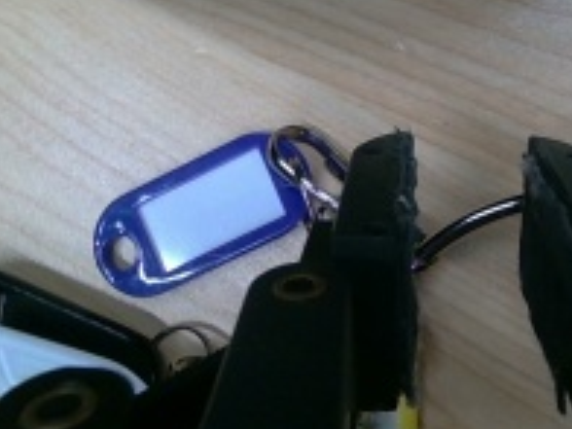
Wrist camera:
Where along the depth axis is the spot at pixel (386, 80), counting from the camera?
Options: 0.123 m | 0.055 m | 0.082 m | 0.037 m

0.123 m

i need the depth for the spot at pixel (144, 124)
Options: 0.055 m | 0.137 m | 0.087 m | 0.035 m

0.137 m

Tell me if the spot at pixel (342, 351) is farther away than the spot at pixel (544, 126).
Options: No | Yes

No

